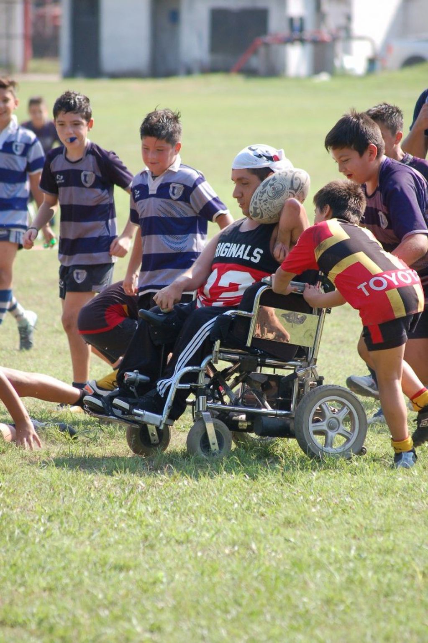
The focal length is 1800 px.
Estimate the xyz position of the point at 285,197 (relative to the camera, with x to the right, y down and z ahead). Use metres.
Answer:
(0.38, -0.65, 9.52)

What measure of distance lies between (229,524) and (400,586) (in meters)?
1.33

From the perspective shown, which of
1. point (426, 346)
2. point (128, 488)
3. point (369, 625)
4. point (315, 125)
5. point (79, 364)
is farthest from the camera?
point (315, 125)

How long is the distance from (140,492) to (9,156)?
7.09 m

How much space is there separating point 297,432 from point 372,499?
1.13 metres

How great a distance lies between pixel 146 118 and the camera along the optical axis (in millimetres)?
11000

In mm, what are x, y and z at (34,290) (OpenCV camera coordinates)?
(-2133, -365, 21312)

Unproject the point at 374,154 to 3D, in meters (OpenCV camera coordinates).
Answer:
(0.86, -0.89, 9.59)

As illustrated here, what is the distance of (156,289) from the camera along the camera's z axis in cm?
1109

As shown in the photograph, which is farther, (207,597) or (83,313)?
(83,313)

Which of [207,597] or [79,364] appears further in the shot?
[79,364]

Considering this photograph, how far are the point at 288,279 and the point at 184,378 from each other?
82 cm

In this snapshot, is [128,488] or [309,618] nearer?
[309,618]

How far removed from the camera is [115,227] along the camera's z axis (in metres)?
12.9

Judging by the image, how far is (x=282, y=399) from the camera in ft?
31.7

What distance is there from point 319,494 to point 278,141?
4163 cm

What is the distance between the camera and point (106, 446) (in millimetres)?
10391

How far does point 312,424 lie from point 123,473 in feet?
3.37

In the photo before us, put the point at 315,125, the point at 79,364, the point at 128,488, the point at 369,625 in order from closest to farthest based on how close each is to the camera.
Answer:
the point at 369,625, the point at 128,488, the point at 79,364, the point at 315,125

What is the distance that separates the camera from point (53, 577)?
21.7 ft

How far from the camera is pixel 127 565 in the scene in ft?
22.4

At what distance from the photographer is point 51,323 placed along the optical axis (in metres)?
18.2

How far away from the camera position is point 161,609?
615 cm
